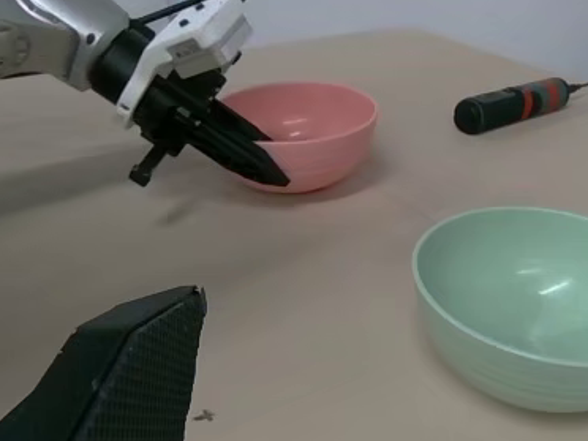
How much distance separates the camera from point (130, 395)?
[A] 7.3 cm [B] 11.4 cm
A
How much distance separates the camera from point (427, 356)?
[A] 74.9 cm [B] 47.3 cm [C] 29.8 cm [D] 18.8 cm
C
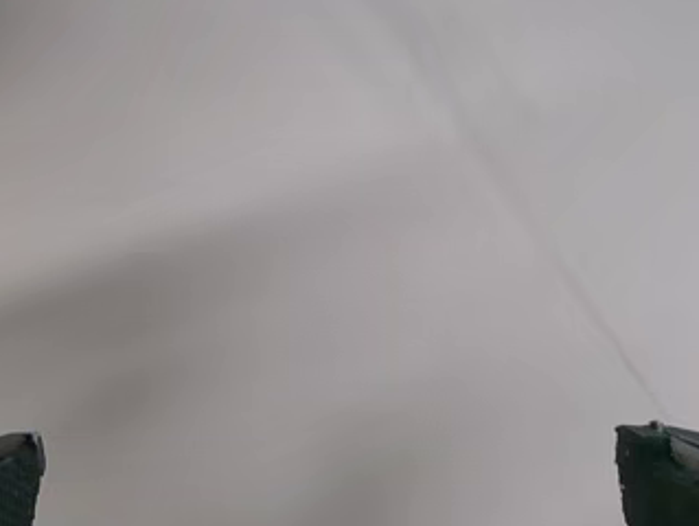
How much distance separates the camera from point (388, 119)?
[A] 28.4 cm [B] 14.1 cm
A
How much distance separates the camera from point (417, 60)?
[A] 30.3 cm [B] 43.4 cm [C] 21.1 cm
A
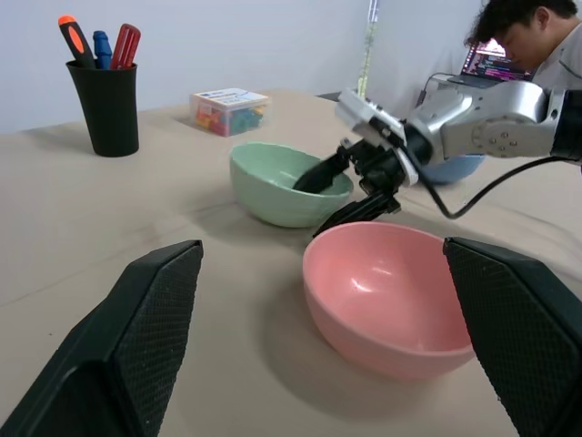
How much distance separates the camera from point (500, 320)?
[A] 3.8 cm [B] 5.3 cm [C] 10.6 cm [D] 7.5 cm
D
How much distance separates the camera from point (160, 383)?
[A] 10.0 cm [B] 7.1 cm
B
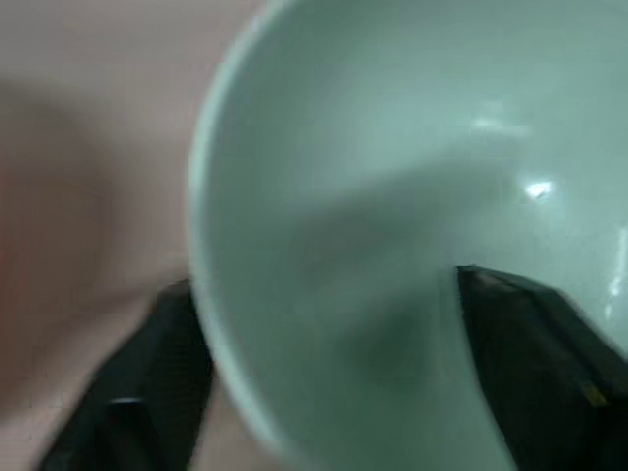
How much distance separates the camera from point (542, 237)?
[A] 11.6 cm [B] 110.1 cm [C] 24.6 cm [D] 52.0 cm
A
How much distance separates the camera from point (217, 114)?
[A] 3.6 cm [B] 2.1 cm [C] 6.2 cm
C
